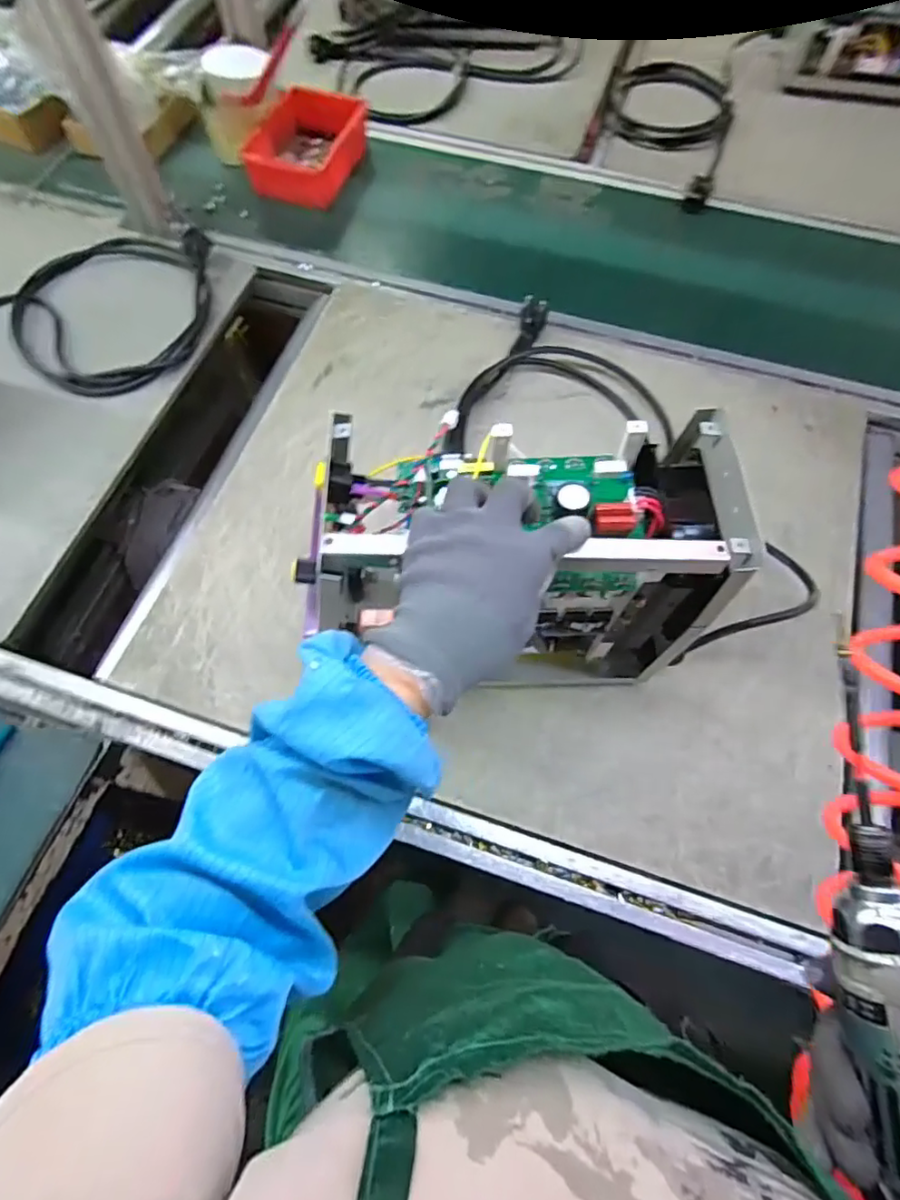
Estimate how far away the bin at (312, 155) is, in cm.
88.3
